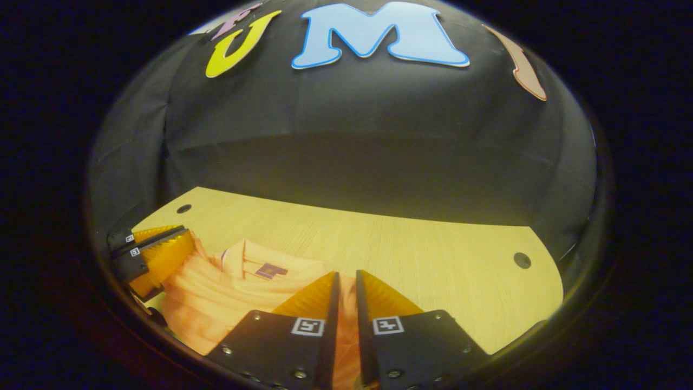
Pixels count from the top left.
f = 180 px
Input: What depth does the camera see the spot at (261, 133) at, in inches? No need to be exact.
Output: 13 in or so.
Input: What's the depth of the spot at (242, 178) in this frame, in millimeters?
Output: Around 403 mm.
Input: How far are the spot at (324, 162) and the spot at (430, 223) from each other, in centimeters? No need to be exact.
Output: 25 cm
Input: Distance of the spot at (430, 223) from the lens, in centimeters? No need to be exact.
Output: I'd say 32 cm.
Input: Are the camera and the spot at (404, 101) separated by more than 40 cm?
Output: Nope
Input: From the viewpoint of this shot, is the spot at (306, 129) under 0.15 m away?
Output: Nope
